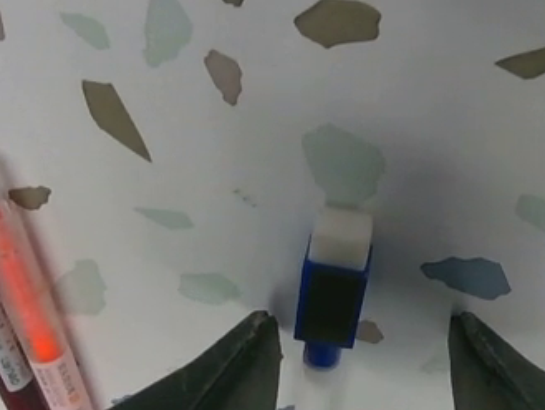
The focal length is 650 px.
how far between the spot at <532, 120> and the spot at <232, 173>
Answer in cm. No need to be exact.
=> 6
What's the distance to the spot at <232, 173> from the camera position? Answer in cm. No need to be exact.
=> 13
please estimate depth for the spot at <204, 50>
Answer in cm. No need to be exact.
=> 12
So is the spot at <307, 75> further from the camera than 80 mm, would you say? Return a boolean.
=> True
